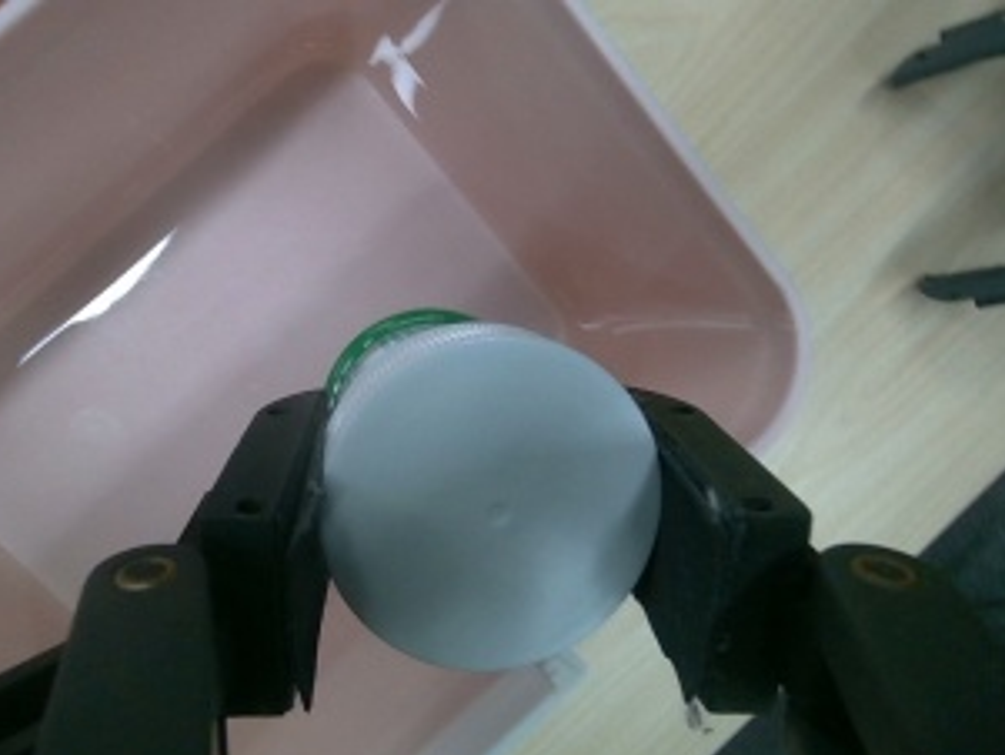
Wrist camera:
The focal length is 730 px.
gripper opening for the round white-capped container	4 centimetres.
camera range to the round white-capped container	9 centimetres.
d(the open pink bin at (111,282), the round white-capped container at (482,492))	20 centimetres.
the open pink bin z-depth	25 centimetres.
